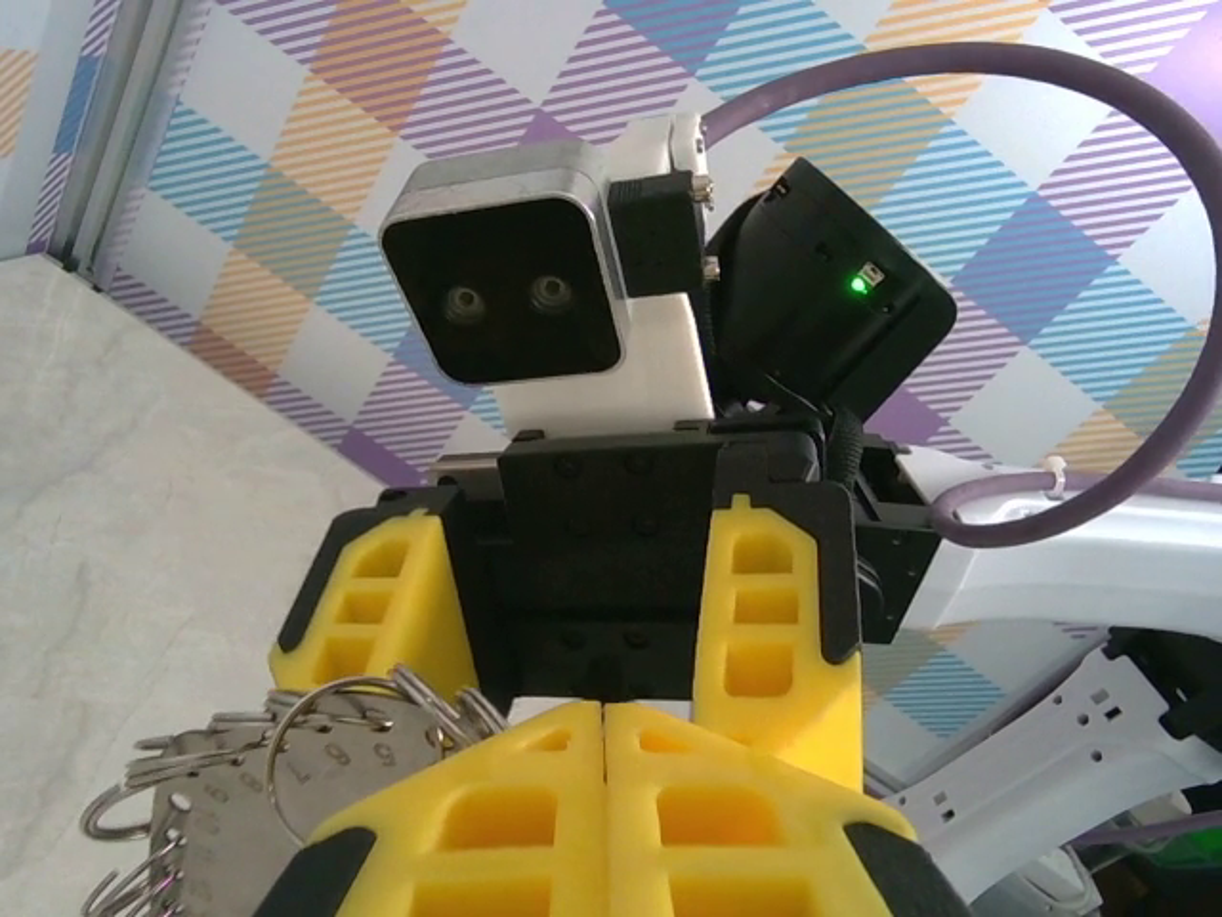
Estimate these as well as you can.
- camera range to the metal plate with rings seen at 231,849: 5 in.
